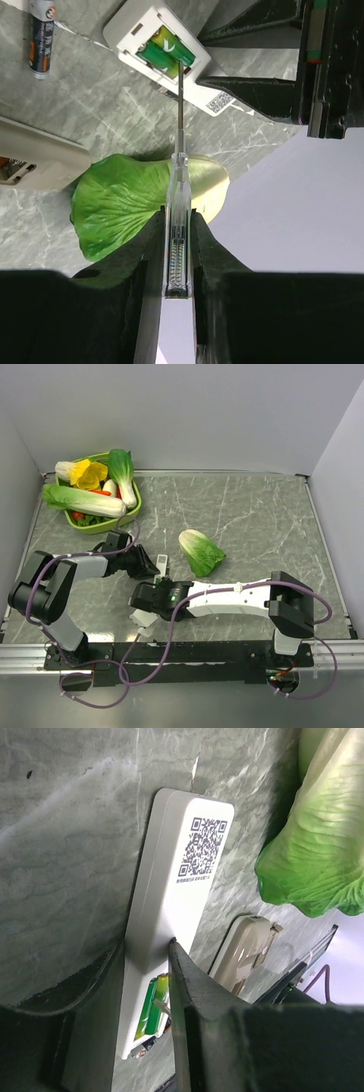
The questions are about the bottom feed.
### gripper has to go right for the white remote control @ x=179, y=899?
yes

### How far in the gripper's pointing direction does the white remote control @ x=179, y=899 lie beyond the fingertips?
0.4 inches or so.

